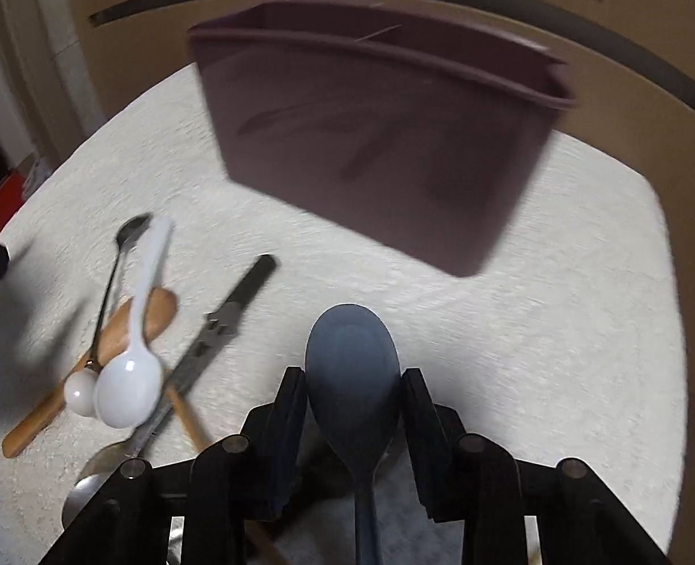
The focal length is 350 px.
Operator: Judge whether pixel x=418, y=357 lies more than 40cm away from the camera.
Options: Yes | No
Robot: No
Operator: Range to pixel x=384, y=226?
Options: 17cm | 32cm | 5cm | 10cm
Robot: 17cm
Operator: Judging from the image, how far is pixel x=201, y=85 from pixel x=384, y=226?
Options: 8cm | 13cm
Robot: 13cm
